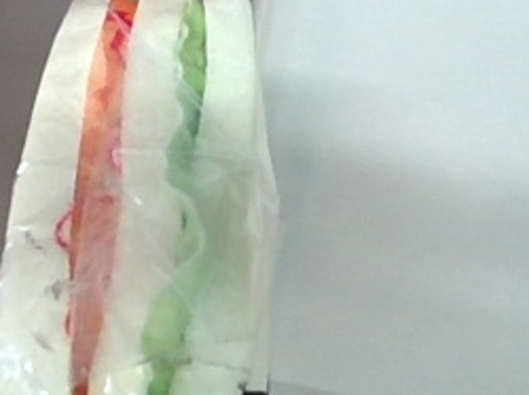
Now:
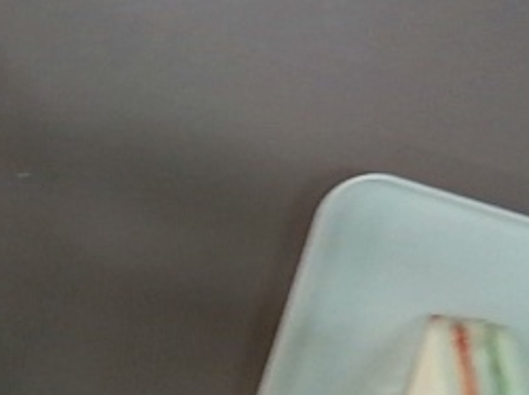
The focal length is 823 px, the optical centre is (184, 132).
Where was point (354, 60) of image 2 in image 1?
out of view
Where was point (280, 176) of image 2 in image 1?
out of view
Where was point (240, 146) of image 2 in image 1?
out of view
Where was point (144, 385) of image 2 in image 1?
hidden
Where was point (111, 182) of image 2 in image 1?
out of view
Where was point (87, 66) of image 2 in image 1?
out of view
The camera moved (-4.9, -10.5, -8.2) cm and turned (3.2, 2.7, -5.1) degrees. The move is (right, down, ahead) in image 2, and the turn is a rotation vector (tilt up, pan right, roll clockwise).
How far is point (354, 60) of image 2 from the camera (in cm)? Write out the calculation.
In image 1: out of view, so can't triangulate
Depth by eye ~ 47.0 cm
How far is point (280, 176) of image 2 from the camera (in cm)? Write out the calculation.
In image 1: out of view, so can't triangulate
Depth by eye ~ 48.1 cm
